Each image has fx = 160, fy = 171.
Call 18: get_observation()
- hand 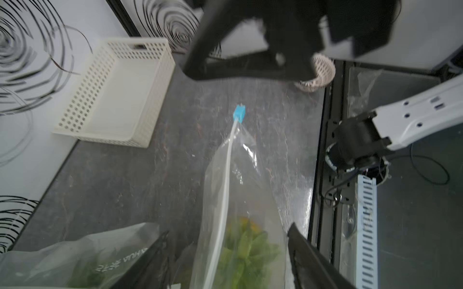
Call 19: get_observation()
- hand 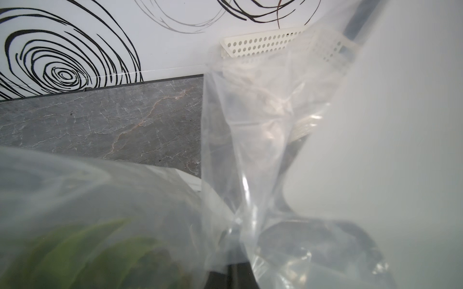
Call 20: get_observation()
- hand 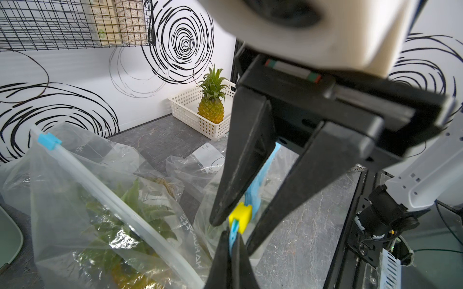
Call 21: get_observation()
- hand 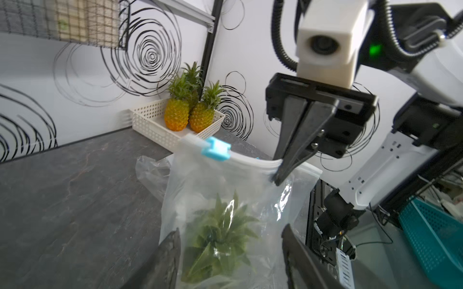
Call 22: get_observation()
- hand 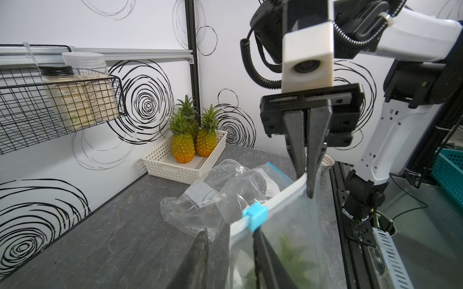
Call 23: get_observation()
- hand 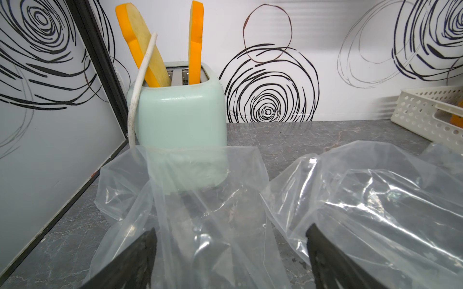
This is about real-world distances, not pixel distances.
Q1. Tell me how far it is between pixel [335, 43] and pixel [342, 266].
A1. 0.506 m

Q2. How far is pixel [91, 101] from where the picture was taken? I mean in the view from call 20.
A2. 0.501 m

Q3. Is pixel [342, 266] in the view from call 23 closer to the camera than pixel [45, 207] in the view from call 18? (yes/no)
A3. yes

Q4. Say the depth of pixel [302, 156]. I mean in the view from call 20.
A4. 0.074 m

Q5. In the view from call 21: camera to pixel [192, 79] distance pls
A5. 0.695 m

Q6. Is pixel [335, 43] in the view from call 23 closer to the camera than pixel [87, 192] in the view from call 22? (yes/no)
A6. yes

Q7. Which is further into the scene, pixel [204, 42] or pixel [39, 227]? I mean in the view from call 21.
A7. pixel [204, 42]

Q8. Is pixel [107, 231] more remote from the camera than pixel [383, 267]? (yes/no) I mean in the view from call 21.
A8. no

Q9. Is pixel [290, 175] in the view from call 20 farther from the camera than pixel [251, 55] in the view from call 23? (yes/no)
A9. no

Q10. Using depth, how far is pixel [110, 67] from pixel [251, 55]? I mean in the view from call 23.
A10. 0.366 m

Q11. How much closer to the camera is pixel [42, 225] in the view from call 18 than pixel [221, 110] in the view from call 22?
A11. 0.482 m

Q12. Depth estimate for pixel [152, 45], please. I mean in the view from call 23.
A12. 0.207 m

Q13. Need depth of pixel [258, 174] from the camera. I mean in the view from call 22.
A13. 0.465 m

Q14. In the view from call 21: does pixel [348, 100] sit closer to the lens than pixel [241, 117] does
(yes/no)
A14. yes

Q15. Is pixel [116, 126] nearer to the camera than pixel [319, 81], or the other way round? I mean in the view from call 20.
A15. pixel [319, 81]

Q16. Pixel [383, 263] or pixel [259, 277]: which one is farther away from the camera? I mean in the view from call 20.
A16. pixel [383, 263]

